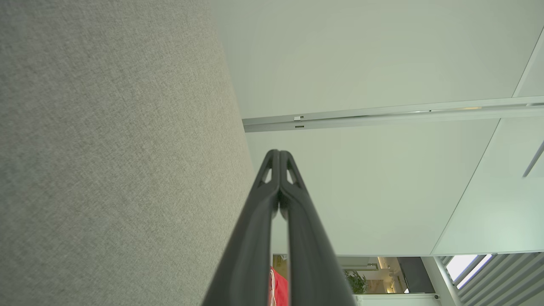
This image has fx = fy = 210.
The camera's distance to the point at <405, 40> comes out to 59.5 centimeters.
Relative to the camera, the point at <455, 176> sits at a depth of 84.9 centimeters.
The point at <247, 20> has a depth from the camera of 60.6 centimeters.
